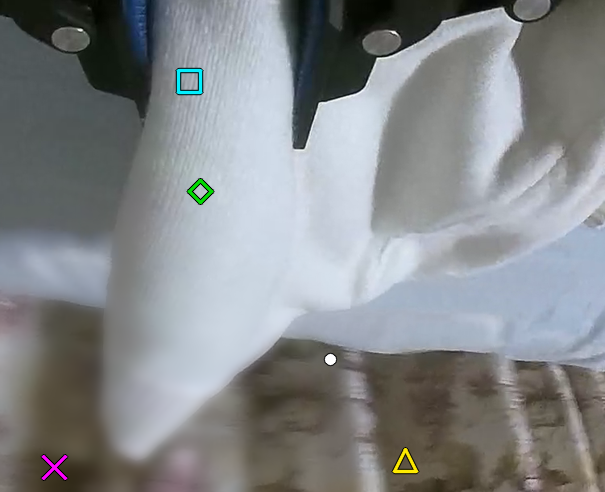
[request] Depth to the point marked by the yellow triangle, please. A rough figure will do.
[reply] ~62 cm
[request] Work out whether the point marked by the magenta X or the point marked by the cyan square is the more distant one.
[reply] the point marked by the magenta X
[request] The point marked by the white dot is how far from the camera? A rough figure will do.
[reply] ~61 cm
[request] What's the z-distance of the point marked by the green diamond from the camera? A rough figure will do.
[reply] ~11 cm
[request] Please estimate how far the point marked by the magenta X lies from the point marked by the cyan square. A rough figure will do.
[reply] ~49 cm
